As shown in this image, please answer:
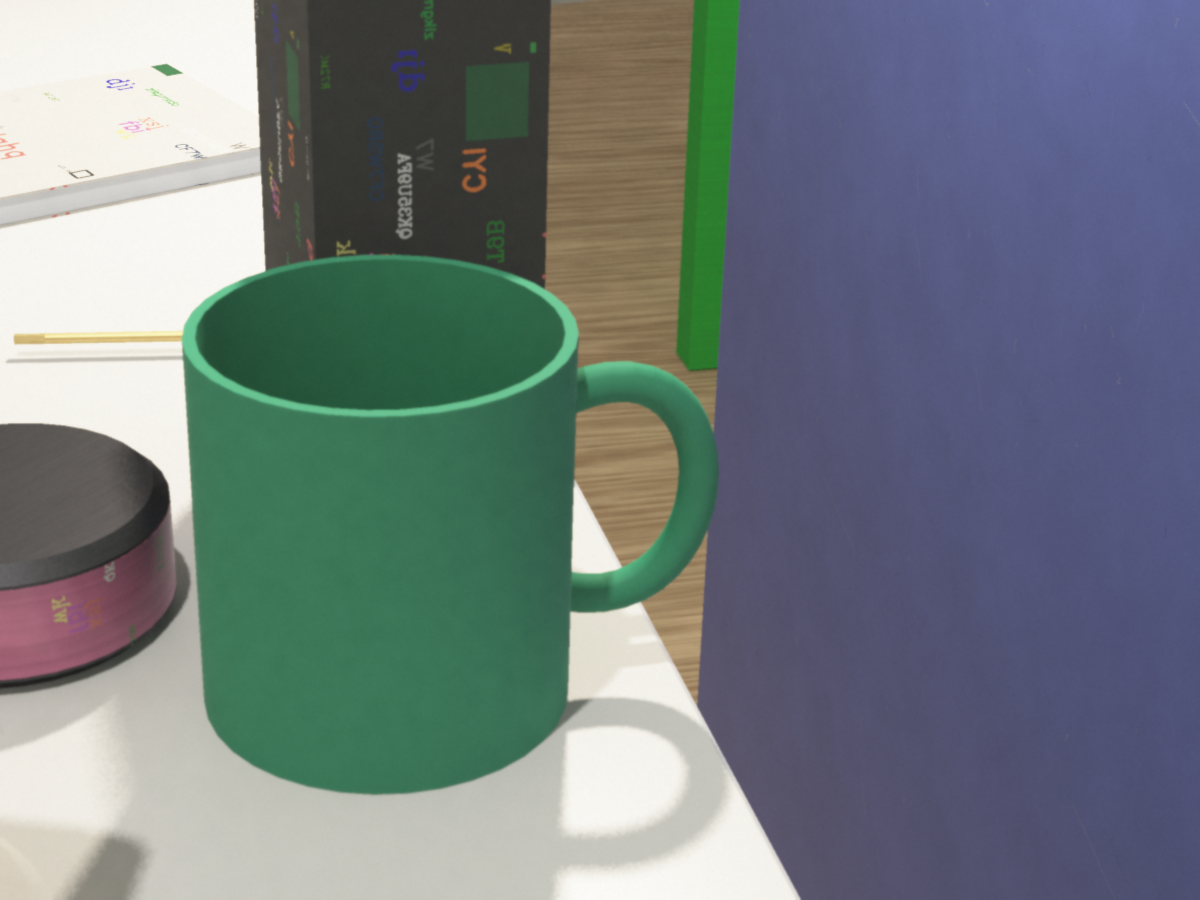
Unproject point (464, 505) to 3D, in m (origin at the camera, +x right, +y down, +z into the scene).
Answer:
(-0.030, 0.012, 0.476)

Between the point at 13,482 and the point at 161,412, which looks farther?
the point at 161,412

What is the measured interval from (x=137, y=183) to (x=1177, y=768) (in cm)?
47.0

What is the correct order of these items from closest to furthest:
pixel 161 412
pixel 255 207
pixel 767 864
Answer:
pixel 767 864 < pixel 161 412 < pixel 255 207

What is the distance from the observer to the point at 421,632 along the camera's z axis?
486 millimetres

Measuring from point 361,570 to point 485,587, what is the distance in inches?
1.15

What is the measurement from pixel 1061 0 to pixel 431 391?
0.46 metres

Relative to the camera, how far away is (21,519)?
0.54 meters

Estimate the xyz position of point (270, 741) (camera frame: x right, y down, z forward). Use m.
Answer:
(-0.076, 0.068, 0.506)

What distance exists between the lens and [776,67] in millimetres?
1258

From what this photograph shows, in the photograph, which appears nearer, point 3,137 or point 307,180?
point 307,180

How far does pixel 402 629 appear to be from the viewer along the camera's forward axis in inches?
19.09

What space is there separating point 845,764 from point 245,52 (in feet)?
1.75

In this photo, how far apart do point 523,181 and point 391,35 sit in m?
0.05

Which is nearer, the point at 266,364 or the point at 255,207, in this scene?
the point at 266,364

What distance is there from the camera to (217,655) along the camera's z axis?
51.1 cm

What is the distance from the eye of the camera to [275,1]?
57.9 cm

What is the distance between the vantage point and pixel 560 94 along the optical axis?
10.360 ft

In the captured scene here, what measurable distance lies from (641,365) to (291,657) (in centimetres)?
10.7

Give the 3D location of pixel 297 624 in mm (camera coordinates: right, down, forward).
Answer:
(-67, 39, 487)

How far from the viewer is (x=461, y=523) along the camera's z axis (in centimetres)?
47.8

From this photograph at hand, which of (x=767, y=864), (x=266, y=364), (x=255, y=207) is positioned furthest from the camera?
(x=255, y=207)

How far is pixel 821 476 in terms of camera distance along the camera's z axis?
4.093 ft
